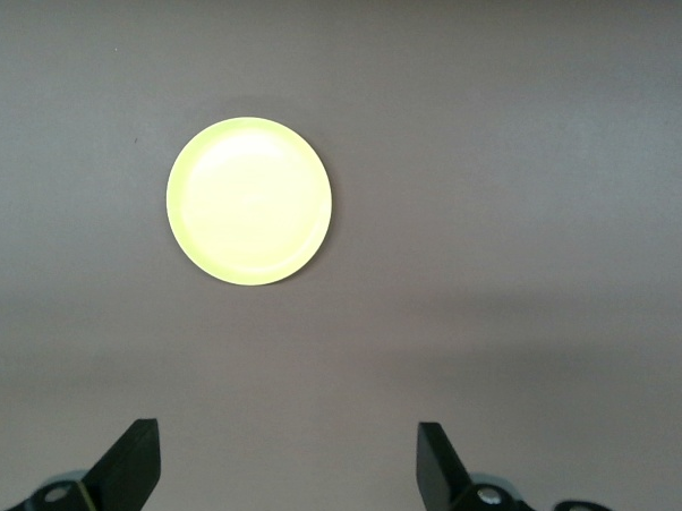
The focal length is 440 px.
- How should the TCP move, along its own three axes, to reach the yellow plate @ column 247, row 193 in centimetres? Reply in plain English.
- Expressed in the hand's own frame, the displacement to the yellow plate is 7.1 centimeters to the left, 11.1 centimeters up and 34.9 centimeters forward.
